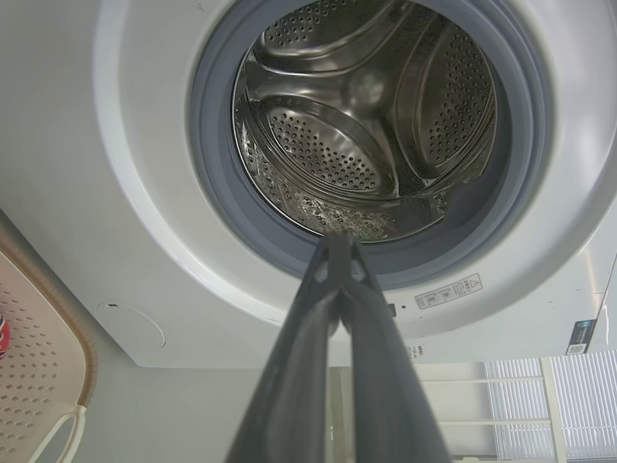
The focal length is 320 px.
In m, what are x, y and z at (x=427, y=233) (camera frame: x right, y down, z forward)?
(0.156, 0.003, 0.404)

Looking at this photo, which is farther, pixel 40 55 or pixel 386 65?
pixel 386 65

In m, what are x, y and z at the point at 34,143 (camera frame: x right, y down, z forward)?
(-0.286, -0.093, 0.351)

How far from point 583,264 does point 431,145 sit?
1.390 feet

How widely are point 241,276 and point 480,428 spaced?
9.155ft

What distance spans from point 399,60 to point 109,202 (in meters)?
0.519

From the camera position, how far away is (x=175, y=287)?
438 millimetres

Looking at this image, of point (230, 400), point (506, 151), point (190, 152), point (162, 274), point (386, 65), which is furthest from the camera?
point (230, 400)

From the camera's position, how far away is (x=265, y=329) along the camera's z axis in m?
0.452

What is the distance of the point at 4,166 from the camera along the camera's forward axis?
0.381 metres

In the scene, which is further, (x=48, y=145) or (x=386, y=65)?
(x=386, y=65)

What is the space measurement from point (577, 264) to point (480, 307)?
115mm

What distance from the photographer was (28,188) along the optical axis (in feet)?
1.287

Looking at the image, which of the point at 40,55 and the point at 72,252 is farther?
the point at 72,252

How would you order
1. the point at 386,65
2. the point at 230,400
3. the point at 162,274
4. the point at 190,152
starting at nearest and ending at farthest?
1. the point at 190,152
2. the point at 162,274
3. the point at 386,65
4. the point at 230,400

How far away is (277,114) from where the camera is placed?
68.8 centimetres

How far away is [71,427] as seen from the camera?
360mm

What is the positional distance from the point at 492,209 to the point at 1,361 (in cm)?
58.4

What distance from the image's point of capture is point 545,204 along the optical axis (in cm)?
28.8

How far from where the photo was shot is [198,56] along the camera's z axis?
287mm

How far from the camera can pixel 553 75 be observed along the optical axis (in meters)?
0.229

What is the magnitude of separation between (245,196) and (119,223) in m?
0.146

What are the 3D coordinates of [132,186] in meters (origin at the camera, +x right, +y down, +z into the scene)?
(-0.190, -0.049, 0.365)
